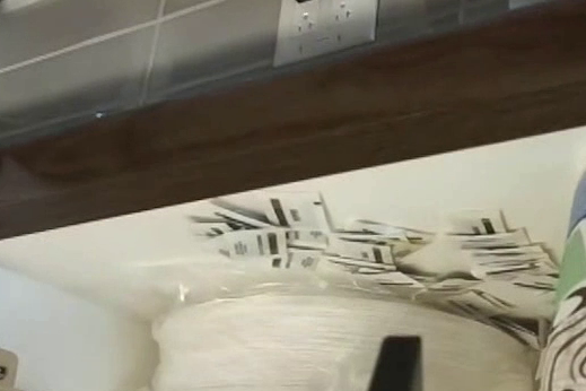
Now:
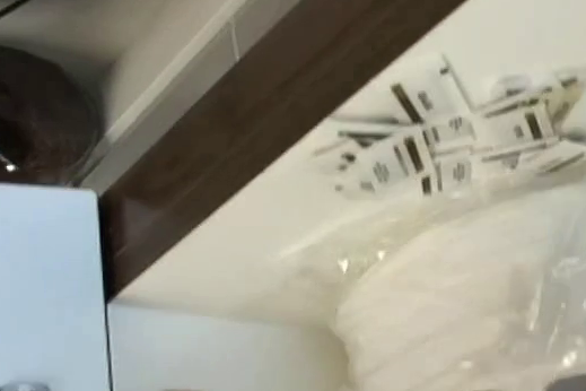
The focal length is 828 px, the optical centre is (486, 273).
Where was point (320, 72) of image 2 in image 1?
[218, 157]
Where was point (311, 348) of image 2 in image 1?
[128, 337]
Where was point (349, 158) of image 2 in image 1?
[217, 232]
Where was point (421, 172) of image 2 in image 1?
[275, 255]
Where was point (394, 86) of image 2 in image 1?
[273, 199]
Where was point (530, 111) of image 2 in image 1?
[377, 247]
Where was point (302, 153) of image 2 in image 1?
[179, 212]
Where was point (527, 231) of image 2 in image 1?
[345, 328]
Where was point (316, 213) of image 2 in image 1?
[175, 250]
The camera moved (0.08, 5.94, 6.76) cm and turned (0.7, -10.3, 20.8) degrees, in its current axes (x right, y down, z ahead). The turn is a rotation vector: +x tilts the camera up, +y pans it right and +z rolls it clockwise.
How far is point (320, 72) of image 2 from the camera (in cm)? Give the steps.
Same point in image 1: (218, 157)
Lens distortion: small
Without the rotation = (218, 157) rotated by (-0.7, 10.3, -20.8) degrees = (352, 244)
Shift in y = 244 - 72 = 172 px
Pixels from centre = 244 - 273 = -29 px
Depth = (focal length * move down - pixels from centre * move ahead) / shift = (828 * 5.94 - (-29) * 6.76) / 172 = (4918.32 - (-196.04)) / 172 = 5114.36 / 172 = 29.7 cm
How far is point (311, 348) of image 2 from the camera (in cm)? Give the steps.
Same point in image 1: (128, 337)
Lens distortion: small
Without the rotation = (128, 337) rotated by (-0.7, 10.3, -20.8) degrees = (334, 434)
Shift in y = 434 - 348 = 86 px
Pixels from centre = 434 - 273 = 161 px
Depth = (focal length * move down - pixels from centre * move ahead) / shift = (828 * 5.94 - 161 * 6.76) / 86 = (4918.32 - 1088.36) / 86 = 3829.96 / 86 = 44.5 cm
